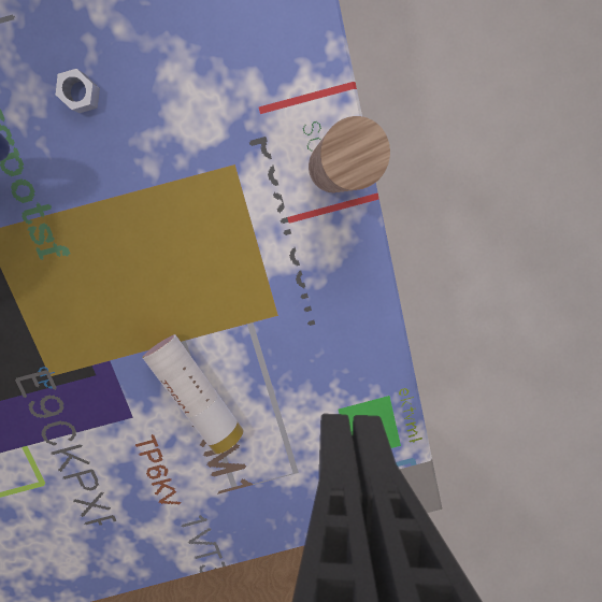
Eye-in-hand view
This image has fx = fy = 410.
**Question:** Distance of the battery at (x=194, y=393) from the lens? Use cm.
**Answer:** 22.1

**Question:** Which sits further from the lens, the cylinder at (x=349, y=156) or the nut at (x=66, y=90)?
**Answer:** nut

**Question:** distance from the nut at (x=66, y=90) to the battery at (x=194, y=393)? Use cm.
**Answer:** 16.4

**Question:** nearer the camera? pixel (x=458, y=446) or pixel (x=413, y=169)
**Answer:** pixel (x=413, y=169)

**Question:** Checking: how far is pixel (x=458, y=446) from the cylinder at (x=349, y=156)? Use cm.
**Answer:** 139.7

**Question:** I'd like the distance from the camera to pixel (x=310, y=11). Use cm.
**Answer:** 19.8

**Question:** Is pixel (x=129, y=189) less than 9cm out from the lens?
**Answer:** Nope

